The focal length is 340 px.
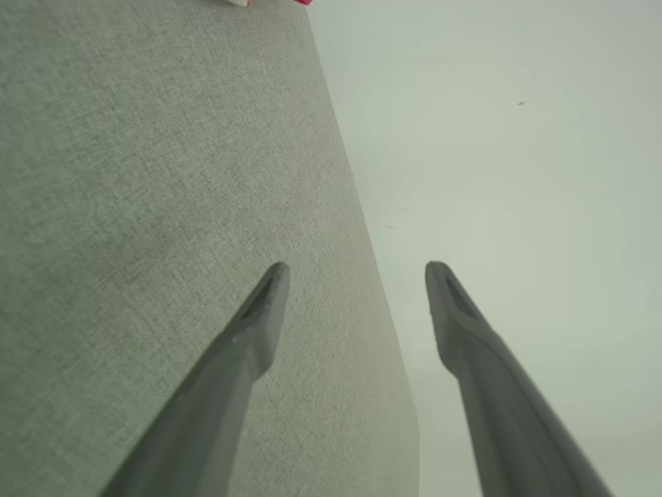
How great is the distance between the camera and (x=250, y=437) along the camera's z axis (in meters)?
0.182

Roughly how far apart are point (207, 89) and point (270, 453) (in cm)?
20.3

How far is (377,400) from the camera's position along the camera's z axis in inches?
14.93

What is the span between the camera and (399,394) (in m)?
0.494

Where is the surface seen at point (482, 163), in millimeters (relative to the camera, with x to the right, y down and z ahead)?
(263, -148, 579)

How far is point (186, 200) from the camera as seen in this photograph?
15.9cm

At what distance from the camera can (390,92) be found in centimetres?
55.0

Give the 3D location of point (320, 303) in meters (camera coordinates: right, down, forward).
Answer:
(-0.007, 0.044, 0.269)

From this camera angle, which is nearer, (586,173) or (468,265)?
(586,173)

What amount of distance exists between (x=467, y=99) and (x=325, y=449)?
0.530 metres

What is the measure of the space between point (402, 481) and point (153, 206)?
50.4cm

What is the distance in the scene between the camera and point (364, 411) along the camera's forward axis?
334mm

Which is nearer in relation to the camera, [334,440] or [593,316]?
[334,440]

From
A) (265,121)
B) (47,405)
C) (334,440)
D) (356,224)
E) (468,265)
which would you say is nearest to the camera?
(47,405)

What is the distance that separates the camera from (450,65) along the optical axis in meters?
0.515

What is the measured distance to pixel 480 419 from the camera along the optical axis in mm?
66

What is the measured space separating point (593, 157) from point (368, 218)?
39.9 centimetres

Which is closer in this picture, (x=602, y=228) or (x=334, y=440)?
(x=334, y=440)

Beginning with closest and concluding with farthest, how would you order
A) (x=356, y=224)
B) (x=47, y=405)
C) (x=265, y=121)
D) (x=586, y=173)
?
(x=47, y=405), (x=265, y=121), (x=356, y=224), (x=586, y=173)

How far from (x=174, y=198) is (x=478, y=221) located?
1.957 feet

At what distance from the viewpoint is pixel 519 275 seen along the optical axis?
677 mm

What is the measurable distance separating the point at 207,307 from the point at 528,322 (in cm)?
77.6

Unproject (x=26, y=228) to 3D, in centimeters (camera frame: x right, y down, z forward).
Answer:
(-9.2, -0.6, 10.6)
